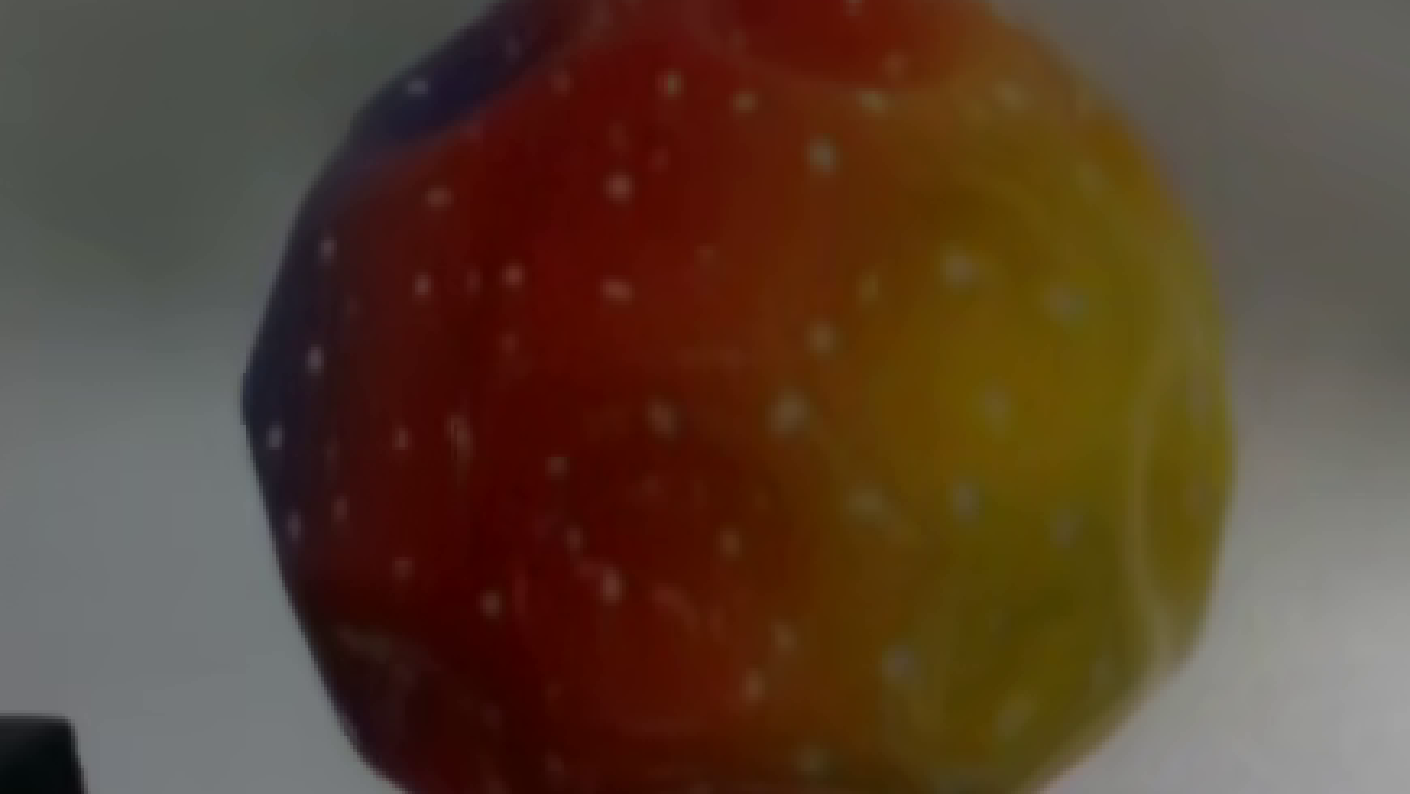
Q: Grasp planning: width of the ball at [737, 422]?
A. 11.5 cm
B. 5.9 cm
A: B
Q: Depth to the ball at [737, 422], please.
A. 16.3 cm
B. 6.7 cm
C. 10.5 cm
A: C
